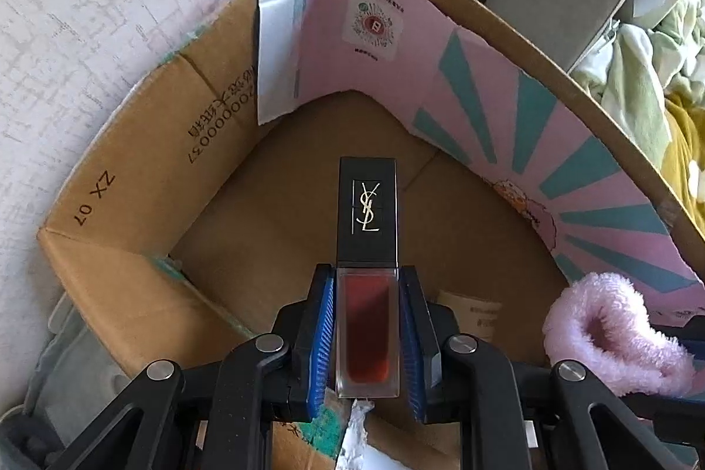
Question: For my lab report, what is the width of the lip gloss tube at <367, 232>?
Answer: roughly 1.9 cm

